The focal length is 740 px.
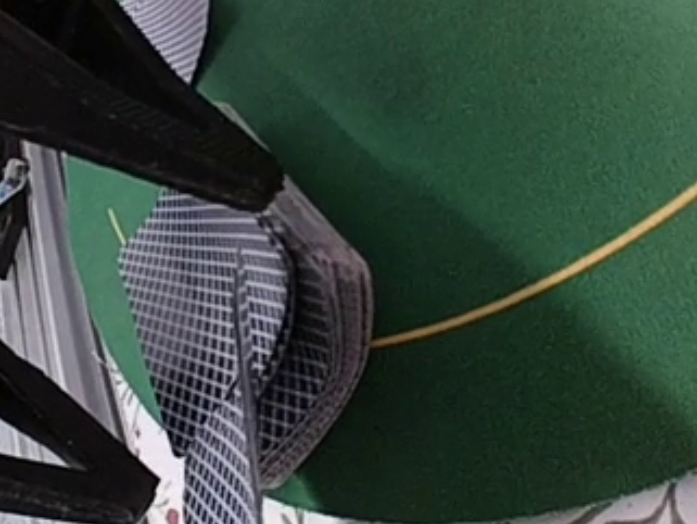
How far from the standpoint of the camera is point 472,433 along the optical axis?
0.419ft

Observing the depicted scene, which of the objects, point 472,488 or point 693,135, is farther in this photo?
point 472,488

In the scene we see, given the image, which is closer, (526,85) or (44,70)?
(44,70)

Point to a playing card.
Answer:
[216,475]

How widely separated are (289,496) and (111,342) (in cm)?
12.3

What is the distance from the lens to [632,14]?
0.371 ft

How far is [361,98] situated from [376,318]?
51mm

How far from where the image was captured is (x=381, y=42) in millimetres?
165

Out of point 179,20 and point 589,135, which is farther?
point 179,20

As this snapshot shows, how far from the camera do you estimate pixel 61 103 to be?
10.8 centimetres

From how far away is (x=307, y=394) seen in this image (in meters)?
0.15

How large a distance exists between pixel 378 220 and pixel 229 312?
0.122 ft

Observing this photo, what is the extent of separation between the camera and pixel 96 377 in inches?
11.32

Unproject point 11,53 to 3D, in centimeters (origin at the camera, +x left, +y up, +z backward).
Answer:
(5.2, 3.3, -10.3)

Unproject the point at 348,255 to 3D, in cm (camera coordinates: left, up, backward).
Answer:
(0.0, 0.1, -14.8)

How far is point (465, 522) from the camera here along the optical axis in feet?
0.41

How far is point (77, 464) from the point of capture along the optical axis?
163 millimetres

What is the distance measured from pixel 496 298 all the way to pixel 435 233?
2.0 centimetres
